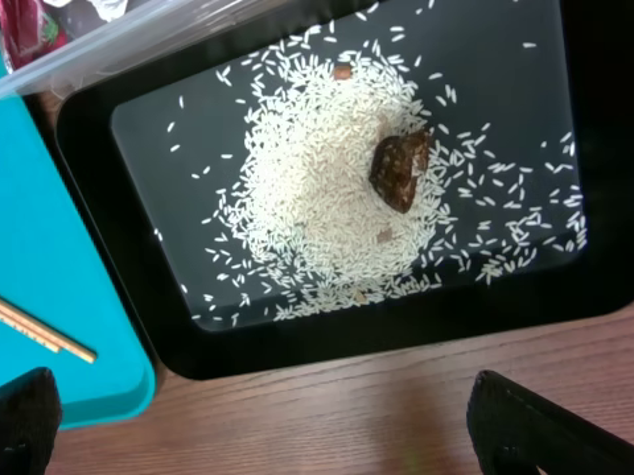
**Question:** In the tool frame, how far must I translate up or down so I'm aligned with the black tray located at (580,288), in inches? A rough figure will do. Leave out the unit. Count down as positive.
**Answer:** 2

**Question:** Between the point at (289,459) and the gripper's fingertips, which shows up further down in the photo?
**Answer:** the point at (289,459)

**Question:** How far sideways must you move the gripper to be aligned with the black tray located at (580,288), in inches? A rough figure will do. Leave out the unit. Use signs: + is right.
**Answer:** 7

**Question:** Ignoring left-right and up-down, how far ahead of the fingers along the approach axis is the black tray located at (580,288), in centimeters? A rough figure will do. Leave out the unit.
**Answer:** 13

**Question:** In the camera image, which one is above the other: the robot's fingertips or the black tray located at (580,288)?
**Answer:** the black tray located at (580,288)

